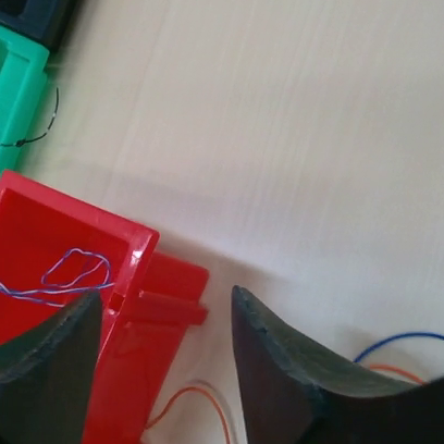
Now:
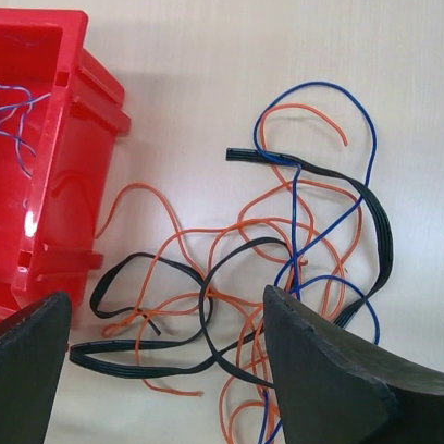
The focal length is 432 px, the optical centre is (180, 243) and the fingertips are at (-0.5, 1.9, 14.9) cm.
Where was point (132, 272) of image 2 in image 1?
out of view
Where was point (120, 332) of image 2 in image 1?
out of view
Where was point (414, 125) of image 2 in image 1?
out of view
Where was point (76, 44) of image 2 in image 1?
[141, 259]
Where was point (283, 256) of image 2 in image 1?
out of view
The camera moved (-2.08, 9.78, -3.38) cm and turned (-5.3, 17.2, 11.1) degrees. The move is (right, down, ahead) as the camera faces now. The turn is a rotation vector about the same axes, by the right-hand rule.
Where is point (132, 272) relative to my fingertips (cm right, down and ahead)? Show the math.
Same point in image 1: out of view, so can't triangulate
Depth by eye ≈ 27.2 cm
Right of the camera = (x - centre x) · depth / focal length = (132 - 180) · 27.2 / 432 = -3.0 cm
Down from the camera = (y - centre y) · depth / focal length = (272 - 243) · 27.2 / 432 = 1.8 cm
From the fingertips = (right, down, depth) - fingertips = (-3.0, 1.8, 27.2) - (-0.5, 1.9, 14.9) = (-2.5, -0.1, 12.3) cm
Would the fingertips close on that exact spot? no
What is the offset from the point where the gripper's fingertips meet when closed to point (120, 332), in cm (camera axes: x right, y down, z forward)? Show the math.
Same point in image 1: out of view, so can't triangulate
Depth by eye ≈ 27.2 cm
Right of the camera = (x - centre x) · depth / focal length = (120 - 180) · 27.2 / 432 = -3.8 cm
Down from the camera = (y - centre y) · depth / focal length = (332 - 243) · 27.2 / 432 = 5.6 cm
From the fingertips = (right, down, depth) - fingertips = (-3.8, 5.6, 27.2) - (-0.5, 1.9, 14.9) = (-3.3, 3.7, 12.3) cm
Would the fingertips close on that exact spot? no
